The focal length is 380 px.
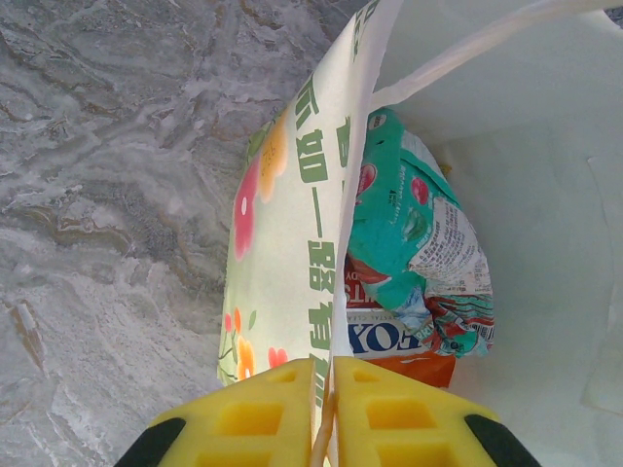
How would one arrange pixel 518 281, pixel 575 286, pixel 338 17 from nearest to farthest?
pixel 575 286 < pixel 518 281 < pixel 338 17

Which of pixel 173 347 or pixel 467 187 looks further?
pixel 173 347

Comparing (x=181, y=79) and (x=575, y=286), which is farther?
(x=181, y=79)

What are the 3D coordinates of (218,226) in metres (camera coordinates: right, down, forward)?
(-0.084, -0.007, 0.330)

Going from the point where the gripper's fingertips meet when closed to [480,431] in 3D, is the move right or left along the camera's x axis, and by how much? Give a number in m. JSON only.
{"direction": "right", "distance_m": 0.024}

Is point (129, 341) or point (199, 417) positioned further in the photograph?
point (129, 341)

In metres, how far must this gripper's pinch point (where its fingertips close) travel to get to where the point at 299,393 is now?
0.023

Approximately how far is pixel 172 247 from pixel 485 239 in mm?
240

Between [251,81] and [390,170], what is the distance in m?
0.232

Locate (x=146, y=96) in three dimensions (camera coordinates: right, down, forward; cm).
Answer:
(-14.3, -11.6, 32.0)

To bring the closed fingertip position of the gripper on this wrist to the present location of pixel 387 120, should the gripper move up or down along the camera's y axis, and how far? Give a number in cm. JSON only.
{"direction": "up", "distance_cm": 9.7}

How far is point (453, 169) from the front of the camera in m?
0.265

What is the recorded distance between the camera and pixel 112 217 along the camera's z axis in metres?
0.301

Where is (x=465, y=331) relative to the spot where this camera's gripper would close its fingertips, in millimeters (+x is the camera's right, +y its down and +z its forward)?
(85, 21, 127)

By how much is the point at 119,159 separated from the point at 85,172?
0.089ft

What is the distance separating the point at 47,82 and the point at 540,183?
360mm

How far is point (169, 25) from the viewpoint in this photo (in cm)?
33.4

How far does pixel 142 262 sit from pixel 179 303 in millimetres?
44

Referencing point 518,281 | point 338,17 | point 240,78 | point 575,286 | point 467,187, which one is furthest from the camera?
point 338,17

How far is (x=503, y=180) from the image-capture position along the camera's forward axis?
0.780ft

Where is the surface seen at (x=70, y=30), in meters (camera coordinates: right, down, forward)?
(-0.198, -0.164, 0.305)

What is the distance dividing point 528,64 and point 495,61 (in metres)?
0.013

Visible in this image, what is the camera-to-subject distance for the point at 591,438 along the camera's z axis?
18.3cm

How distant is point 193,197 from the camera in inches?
12.81

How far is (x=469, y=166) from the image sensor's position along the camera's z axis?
0.254 m

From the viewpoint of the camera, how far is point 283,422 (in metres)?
0.062

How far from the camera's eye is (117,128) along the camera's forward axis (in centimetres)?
30.9
